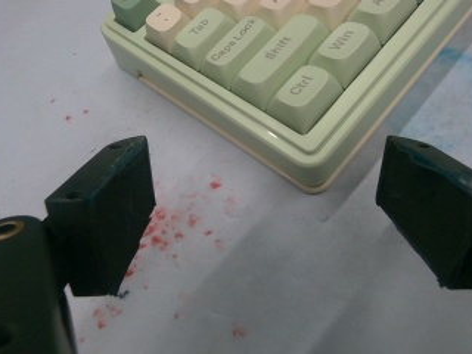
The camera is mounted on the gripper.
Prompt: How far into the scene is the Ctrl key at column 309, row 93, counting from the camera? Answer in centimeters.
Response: 10.8 cm

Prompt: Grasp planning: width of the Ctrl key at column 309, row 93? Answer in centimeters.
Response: 2.2 cm

